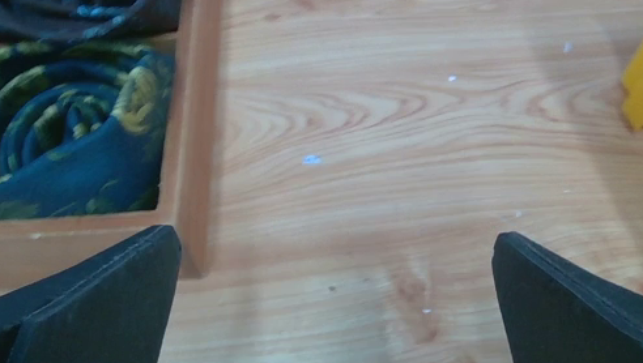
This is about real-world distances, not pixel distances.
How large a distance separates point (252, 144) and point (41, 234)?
0.333 feet

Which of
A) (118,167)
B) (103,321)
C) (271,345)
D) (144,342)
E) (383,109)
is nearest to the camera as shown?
(103,321)

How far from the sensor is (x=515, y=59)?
28.2cm

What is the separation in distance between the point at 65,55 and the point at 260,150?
90 millimetres

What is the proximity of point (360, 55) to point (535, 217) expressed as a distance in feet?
0.39

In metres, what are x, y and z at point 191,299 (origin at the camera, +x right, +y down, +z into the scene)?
(-0.052, 0.047, 0.227)

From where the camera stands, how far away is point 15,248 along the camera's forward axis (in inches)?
7.93

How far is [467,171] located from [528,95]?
0.06 meters

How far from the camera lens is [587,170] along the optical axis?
24.7 centimetres

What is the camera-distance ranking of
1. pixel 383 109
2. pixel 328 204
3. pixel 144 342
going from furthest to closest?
pixel 383 109
pixel 328 204
pixel 144 342

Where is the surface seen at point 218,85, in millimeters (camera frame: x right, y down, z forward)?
(-51, -48, 283)

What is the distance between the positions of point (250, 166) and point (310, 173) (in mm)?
28

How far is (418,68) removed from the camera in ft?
0.93

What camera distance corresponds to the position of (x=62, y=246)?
20.1cm

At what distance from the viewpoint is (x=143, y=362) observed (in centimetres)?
13.0

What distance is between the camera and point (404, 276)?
0.23m

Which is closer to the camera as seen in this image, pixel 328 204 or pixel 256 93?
pixel 328 204

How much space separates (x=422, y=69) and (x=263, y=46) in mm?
84

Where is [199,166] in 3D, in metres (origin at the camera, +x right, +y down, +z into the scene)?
(-0.050, -0.006, 0.232)

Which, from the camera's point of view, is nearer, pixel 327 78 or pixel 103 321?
pixel 103 321

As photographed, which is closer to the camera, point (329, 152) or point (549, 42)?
point (329, 152)

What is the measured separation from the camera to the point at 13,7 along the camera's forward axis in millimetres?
236

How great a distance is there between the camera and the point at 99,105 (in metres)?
0.23
